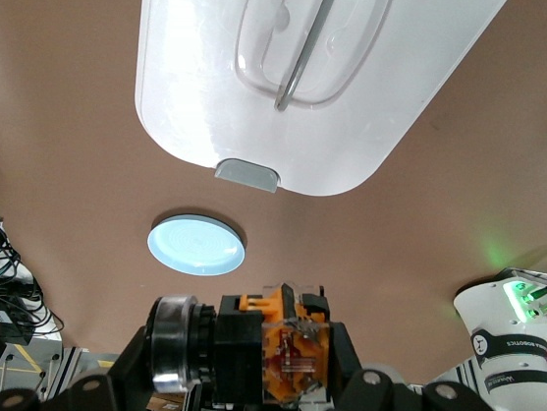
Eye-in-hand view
Operator: am i right that point 423,268 is further from camera than point 371,97
Yes or no?
Robot: Yes
Operator: How far is point 206,311 from me, looking through this camera in millimeters?
Robot: 141
Operator: Estimate the real-world distance between point 193,233 and point 206,311. I need it in millimeters.
Robot: 567
Operator: camera to point 81,152 distance pls
I need it in millimeters.
Robot: 568
Operator: Give me the depth of point 213,287. I need it in millimeters.
Robot: 853
